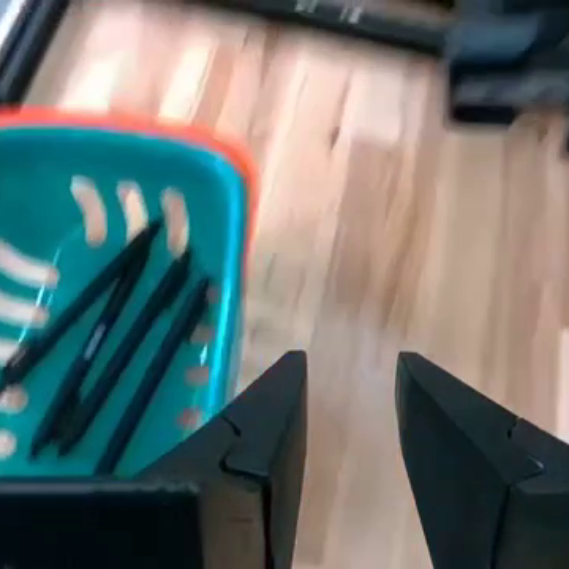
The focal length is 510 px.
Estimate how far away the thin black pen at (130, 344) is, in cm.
30.1
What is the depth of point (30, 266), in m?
0.320
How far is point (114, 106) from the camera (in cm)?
37.7
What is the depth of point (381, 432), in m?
0.315
